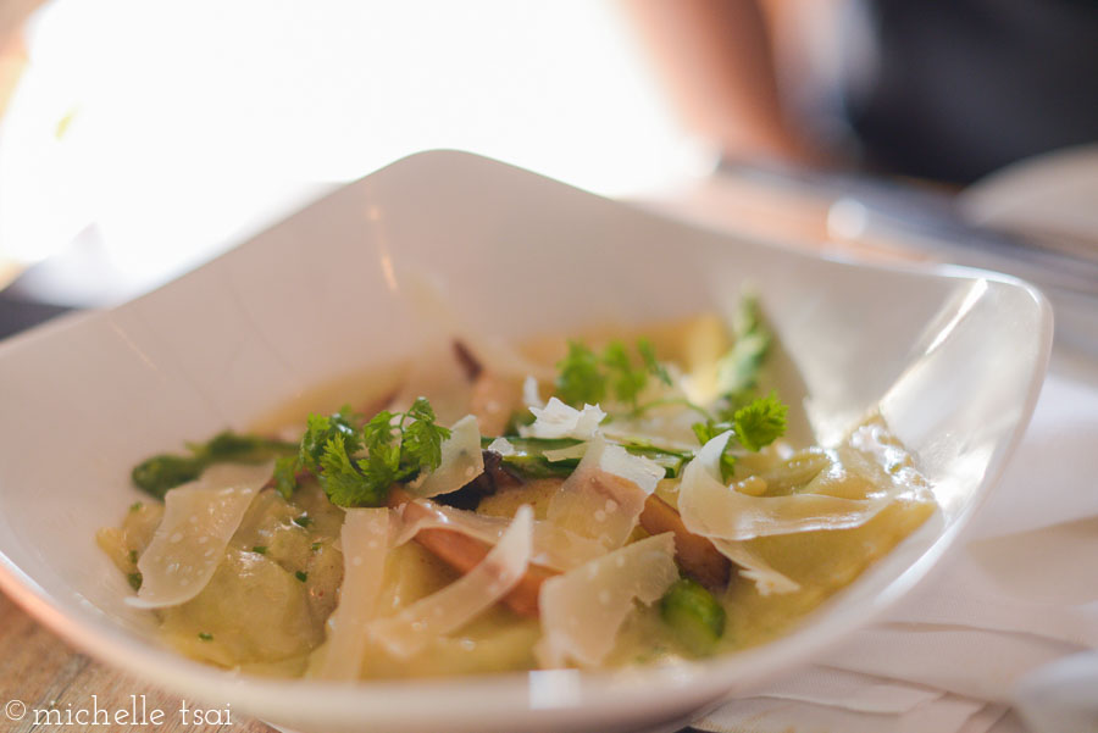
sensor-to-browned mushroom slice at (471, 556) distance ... 21.6 centimeters.
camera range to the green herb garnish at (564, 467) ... 23.7 centimeters.
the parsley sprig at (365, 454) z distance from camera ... 24.3 centimeters.
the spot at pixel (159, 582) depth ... 22.5 centimeters.
